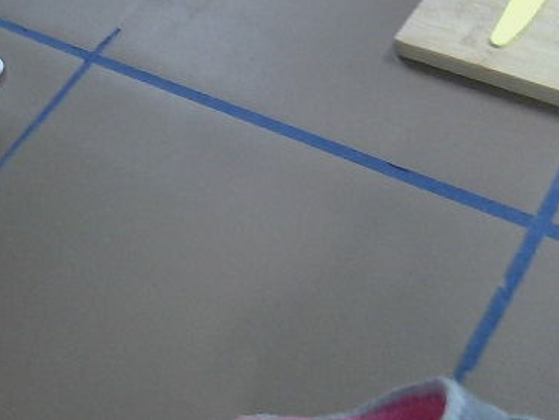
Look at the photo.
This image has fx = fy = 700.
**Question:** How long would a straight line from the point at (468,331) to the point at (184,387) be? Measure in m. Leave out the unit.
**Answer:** 0.174

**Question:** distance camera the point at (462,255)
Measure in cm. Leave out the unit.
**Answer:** 44.0

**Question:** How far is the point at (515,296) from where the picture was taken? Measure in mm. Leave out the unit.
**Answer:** 419

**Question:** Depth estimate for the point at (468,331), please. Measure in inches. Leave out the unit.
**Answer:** 16.4

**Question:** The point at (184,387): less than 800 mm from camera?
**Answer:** yes

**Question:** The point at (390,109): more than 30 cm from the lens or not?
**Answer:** yes

